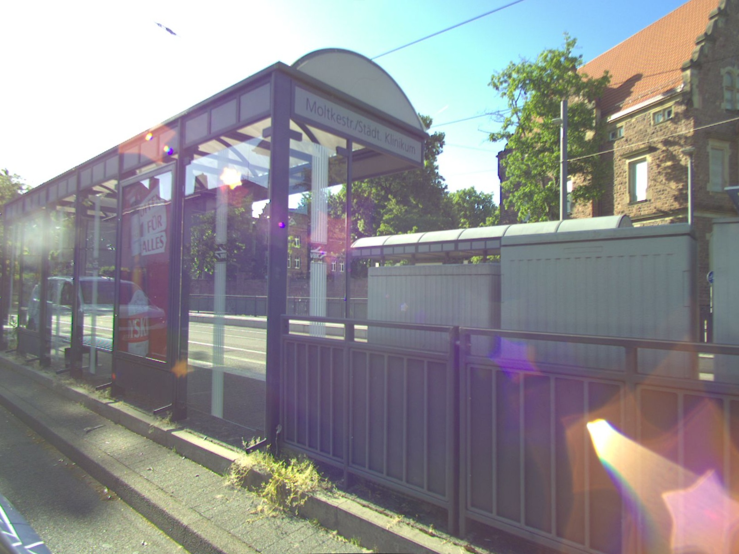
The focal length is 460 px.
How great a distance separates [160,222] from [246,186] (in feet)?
7.57

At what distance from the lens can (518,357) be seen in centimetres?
1097

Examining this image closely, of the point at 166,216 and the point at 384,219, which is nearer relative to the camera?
the point at 166,216

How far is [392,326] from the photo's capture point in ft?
69.1

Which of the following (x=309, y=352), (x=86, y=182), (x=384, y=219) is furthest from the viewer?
(x=384, y=219)

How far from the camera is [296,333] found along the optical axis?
16817 millimetres

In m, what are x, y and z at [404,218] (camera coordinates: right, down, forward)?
(2.92, -4.80, 38.66)

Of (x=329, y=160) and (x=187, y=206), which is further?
(x=187, y=206)

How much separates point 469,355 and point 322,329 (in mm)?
5810

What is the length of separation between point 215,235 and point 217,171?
50cm

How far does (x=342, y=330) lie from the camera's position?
50.1 ft

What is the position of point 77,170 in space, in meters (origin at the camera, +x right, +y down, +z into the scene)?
(-3.74, -1.33, 5.83)

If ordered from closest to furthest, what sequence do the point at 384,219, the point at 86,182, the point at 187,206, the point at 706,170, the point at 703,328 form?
the point at 703,328
the point at 187,206
the point at 86,182
the point at 706,170
the point at 384,219

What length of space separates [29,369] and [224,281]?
4.95 m

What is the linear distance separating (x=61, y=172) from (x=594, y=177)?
31.3m

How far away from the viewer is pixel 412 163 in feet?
15.0

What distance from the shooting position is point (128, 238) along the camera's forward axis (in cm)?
474

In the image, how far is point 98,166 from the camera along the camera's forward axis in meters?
5.40

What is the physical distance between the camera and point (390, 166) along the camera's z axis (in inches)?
189

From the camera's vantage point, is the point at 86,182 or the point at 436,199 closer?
the point at 86,182

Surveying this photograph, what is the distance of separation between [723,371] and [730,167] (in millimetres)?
22992

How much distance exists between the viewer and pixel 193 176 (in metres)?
4.15

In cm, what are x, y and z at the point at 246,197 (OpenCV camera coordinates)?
(-166, -104, 615)
